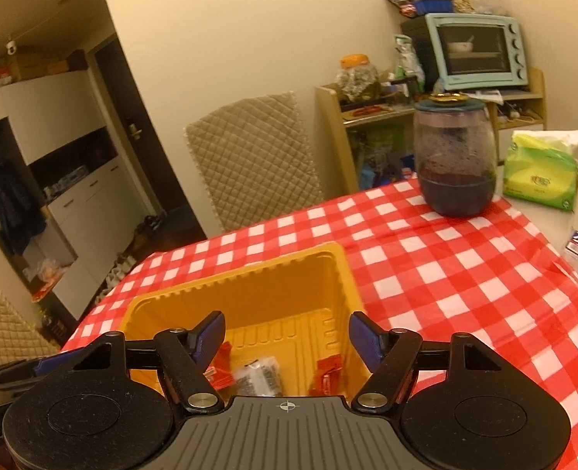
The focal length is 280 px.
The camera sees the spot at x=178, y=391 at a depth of 2.3 in.
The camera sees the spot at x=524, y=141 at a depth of 13.0 in.
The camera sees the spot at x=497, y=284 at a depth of 10.0 in.
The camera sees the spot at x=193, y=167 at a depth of 51.0 in.
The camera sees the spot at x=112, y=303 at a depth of 18.5 in.
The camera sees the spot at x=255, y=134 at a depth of 39.8 in.
